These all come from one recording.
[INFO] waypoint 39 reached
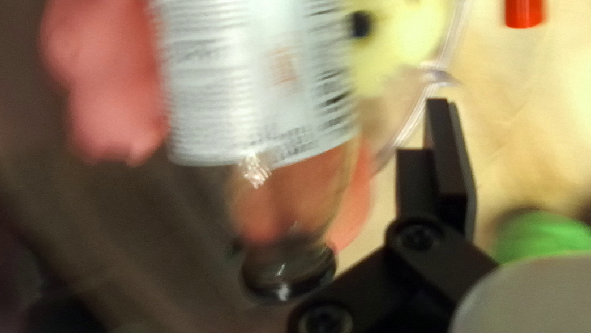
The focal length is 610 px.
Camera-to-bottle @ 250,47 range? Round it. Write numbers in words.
Nineteen centimetres.
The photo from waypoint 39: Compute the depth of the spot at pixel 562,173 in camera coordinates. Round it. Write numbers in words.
Thirty-six centimetres.
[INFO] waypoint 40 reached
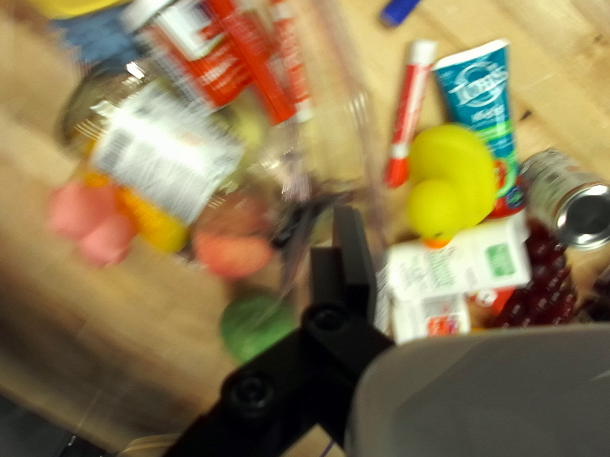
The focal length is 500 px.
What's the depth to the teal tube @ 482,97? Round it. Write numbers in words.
Thirty-nine centimetres.
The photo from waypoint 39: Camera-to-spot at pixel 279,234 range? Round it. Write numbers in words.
Twenty-one centimetres.
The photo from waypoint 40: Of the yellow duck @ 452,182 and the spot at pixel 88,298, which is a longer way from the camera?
The spot at pixel 88,298.
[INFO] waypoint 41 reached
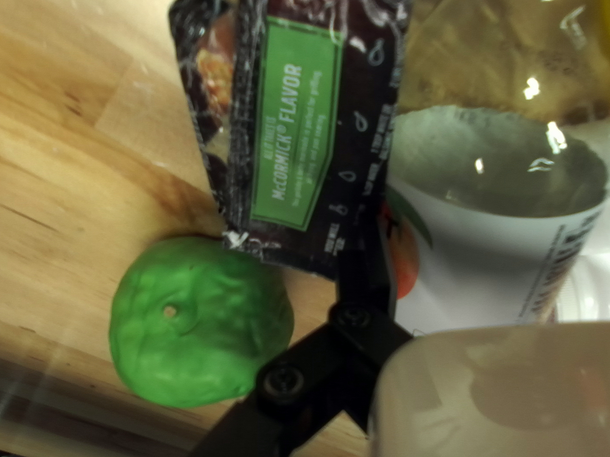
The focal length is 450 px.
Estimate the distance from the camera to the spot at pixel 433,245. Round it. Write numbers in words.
Thirteen centimetres.
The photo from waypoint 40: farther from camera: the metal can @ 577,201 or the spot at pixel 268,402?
The metal can @ 577,201.
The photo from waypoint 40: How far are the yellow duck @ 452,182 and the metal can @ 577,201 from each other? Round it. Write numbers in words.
Nine centimetres.
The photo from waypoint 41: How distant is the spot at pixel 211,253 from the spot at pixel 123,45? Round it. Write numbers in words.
Eight centimetres.
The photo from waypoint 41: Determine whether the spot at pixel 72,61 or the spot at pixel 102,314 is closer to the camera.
The spot at pixel 72,61.
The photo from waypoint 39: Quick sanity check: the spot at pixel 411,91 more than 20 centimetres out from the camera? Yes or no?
Yes.
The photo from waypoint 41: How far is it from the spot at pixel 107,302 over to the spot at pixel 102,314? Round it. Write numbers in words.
One centimetre.
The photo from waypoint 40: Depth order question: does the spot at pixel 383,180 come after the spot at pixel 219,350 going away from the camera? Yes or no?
No.
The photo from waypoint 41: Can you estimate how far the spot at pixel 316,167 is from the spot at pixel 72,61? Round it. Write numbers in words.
Ten centimetres.
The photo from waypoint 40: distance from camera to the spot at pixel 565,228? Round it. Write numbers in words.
Thirty-seven centimetres.
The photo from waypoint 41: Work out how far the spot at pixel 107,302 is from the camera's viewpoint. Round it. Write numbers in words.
Twenty-four centimetres.
